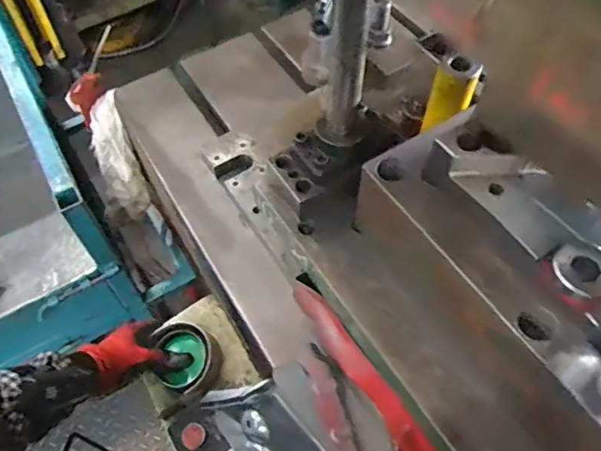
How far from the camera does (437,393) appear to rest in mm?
502

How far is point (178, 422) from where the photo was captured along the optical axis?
63.5 centimetres

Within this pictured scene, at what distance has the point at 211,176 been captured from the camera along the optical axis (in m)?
0.792

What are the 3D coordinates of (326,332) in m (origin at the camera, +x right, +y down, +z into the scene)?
(0.029, 0.122, 0.607)

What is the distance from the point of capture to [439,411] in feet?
1.636

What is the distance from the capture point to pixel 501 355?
0.482 m

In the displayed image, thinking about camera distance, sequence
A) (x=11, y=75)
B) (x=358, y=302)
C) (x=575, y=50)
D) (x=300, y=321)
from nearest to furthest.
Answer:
(x=575, y=50), (x=358, y=302), (x=300, y=321), (x=11, y=75)

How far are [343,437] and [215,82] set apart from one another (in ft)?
1.972

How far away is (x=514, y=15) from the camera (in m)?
0.222

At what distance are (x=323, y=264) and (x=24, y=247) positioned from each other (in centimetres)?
94.6

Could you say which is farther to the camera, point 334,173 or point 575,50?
point 334,173

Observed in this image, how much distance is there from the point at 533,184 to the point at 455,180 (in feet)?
0.204

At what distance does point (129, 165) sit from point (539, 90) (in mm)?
817

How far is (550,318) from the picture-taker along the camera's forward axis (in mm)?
420

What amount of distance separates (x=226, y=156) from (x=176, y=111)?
0.193 m

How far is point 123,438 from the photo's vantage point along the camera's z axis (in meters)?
1.306

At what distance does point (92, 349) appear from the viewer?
23.61 inches

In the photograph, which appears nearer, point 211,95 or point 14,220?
point 211,95

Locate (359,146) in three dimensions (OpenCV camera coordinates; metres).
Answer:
(0.062, -0.084, 0.567)

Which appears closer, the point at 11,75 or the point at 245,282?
the point at 245,282

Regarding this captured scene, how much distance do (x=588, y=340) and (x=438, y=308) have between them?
0.133 metres

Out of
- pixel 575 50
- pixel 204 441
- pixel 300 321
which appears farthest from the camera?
pixel 300 321

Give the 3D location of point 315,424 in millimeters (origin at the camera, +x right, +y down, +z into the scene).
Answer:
(16, 213, 567)
